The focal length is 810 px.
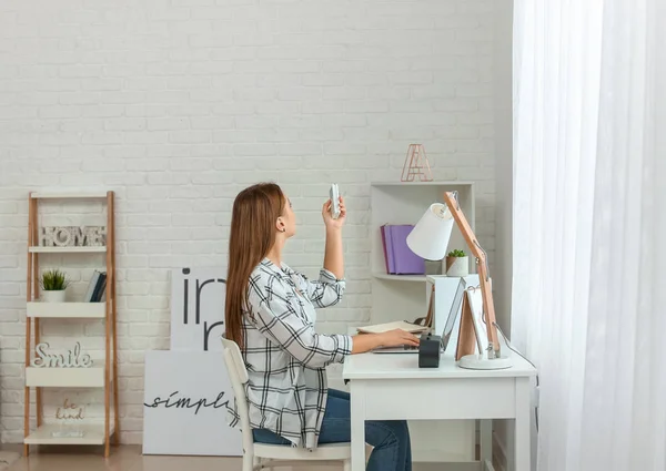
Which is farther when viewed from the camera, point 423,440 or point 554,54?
point 423,440

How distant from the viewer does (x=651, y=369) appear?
1770 millimetres

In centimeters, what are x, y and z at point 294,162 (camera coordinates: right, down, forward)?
(-20, -39, 431)

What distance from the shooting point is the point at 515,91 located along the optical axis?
10.5 feet

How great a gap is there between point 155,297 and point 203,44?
1389 mm

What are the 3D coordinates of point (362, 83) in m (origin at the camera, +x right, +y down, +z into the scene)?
(0.15, -0.80, 4.27)

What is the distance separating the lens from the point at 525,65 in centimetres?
307

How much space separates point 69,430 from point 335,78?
2361 mm

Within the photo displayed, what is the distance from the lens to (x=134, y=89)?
437cm

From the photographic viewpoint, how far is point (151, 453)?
14.0 ft

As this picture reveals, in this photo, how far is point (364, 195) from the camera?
4.30m

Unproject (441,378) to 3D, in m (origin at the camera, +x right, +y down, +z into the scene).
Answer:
(0.34, 0.45, 2.53)

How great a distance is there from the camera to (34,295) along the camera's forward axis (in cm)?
444

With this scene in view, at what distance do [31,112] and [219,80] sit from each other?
1.05m

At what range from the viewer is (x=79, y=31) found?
4.39m

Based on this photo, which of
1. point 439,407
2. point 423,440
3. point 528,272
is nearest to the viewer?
point 439,407

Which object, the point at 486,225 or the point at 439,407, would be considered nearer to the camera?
the point at 439,407

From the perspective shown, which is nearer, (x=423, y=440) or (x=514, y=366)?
(x=514, y=366)

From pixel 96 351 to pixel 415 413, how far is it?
2452 millimetres

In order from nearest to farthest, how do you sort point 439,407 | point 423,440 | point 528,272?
1. point 439,407
2. point 528,272
3. point 423,440

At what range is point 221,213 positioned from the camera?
436cm

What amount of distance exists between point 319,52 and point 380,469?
2339 mm

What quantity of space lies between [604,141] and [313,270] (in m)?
2.54
